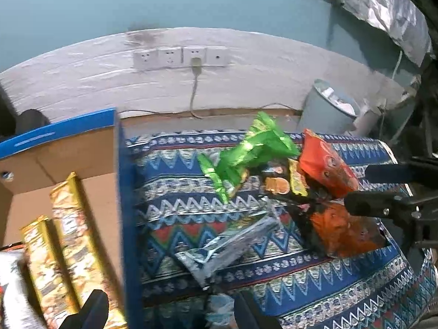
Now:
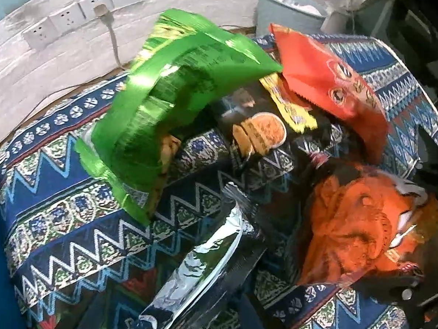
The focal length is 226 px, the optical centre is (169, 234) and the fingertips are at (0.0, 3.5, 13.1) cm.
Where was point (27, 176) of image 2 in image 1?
[167, 159]
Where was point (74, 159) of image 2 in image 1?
[196, 162]
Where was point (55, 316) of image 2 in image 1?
[171, 226]
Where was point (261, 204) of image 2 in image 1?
[276, 213]
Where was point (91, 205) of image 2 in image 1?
[201, 186]
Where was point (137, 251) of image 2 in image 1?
[219, 212]
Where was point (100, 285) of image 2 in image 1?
[199, 220]
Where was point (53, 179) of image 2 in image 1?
[182, 166]
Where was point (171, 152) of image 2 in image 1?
[245, 176]
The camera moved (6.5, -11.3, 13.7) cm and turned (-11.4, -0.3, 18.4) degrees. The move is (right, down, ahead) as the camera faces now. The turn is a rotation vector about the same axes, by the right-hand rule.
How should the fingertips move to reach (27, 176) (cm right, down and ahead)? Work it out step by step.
Same point in image 1: (167, 159)
Lens distortion: too large to triangulate
Depth ≈ 14.4 cm
Right of the camera ≈ -10.8 cm
Down from the camera ≈ -4.4 cm
From the fingertips = (right, down, depth) - fingertips = (-10.8, -4.4, 14.4) - (0.0, 3.5, 13.1) = (-10.8, -7.9, 1.3) cm
Would closing now pinch that exact spot? no
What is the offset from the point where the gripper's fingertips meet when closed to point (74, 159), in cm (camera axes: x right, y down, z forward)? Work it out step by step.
Same point in image 1: (196, 162)
Lens distortion: too large to triangulate
Depth ≈ 14.8 cm
Right of the camera ≈ -6.9 cm
Down from the camera ≈ -5.4 cm
From the fingertips = (right, down, depth) - fingertips = (-6.9, -5.4, 14.8) - (0.0, 3.5, 13.1) = (-6.9, -8.9, 1.7) cm
Would closing now pinch that exact spot? no
